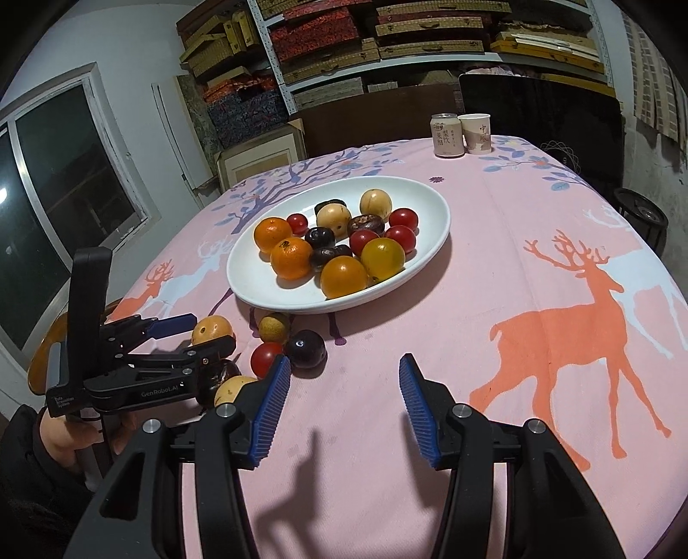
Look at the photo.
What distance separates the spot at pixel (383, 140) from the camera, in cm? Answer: It's roughly 122.4 centimeters from the lens.
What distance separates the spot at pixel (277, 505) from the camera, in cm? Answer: It's roughly 12.3 centimeters from the lens.
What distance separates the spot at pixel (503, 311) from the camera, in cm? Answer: It's roughly 18.4 centimeters from the lens.
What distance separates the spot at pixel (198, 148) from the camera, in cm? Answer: It's roughly 135.3 centimeters from the lens.
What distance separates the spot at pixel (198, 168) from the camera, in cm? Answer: It's roughly 139.7 centimeters from the lens.
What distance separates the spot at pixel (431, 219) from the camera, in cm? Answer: It's roughly 27.3 centimeters from the lens.
